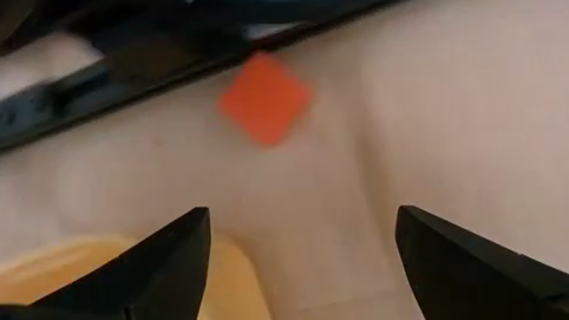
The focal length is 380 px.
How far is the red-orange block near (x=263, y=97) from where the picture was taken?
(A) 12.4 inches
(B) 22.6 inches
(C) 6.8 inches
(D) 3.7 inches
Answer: C
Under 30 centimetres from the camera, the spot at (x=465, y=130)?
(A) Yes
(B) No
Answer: A
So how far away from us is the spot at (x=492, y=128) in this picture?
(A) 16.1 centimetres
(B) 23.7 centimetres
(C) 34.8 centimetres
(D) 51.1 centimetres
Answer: A
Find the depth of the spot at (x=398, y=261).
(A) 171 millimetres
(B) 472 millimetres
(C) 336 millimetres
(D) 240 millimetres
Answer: A
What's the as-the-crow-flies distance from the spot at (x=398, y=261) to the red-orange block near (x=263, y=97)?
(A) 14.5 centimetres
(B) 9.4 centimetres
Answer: B
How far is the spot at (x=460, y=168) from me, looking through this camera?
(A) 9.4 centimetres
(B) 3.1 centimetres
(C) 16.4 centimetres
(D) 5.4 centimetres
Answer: C
